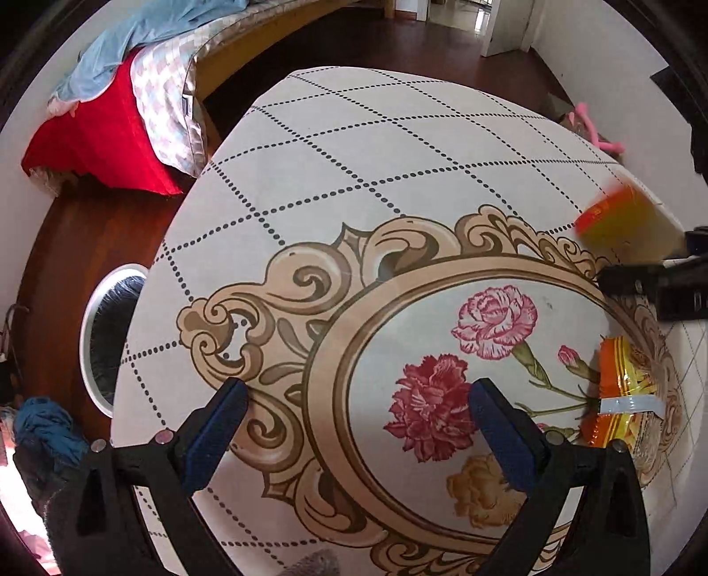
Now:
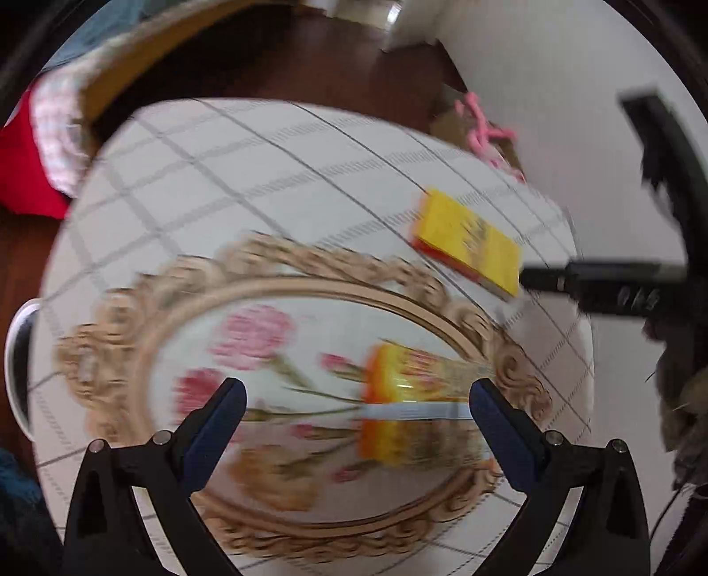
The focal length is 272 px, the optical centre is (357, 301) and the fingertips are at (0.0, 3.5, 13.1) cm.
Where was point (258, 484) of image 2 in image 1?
[474, 498]
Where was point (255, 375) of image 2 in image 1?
[502, 366]
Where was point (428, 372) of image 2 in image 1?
[647, 367]
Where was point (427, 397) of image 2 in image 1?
[649, 390]
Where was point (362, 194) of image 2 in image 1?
[565, 188]
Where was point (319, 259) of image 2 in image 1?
[551, 246]
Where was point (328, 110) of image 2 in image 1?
[503, 100]
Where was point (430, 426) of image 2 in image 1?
[646, 419]
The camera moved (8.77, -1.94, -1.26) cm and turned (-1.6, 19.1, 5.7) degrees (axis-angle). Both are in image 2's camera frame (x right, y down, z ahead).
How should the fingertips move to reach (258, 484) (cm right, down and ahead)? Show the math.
Same point in image 1: (474, 498)
Lens distortion: too large to triangulate
Estimated depth ≈ 12.6 cm
Right of the camera ≈ -5.8 cm
Down from the camera ≈ 10.8 cm
From the fingertips = (right, down, depth) - fingertips = (-5.8, 10.8, 12.6) - (0.0, 3.5, 13.1) = (-5.8, 7.3, -0.5) cm
Between the fingers? no
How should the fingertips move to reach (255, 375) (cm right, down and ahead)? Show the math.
Same point in image 1: (502, 366)
Lens distortion: too large to triangulate
Estimated depth ≈ 14.4 cm
Right of the camera ≈ -5.8 cm
Down from the camera ≈ 4.2 cm
From the fingertips = (right, down, depth) - fingertips = (-5.8, 4.2, 14.4) - (0.0, 3.5, 13.1) = (-5.8, 0.7, 1.3) cm
Between the fingers? no
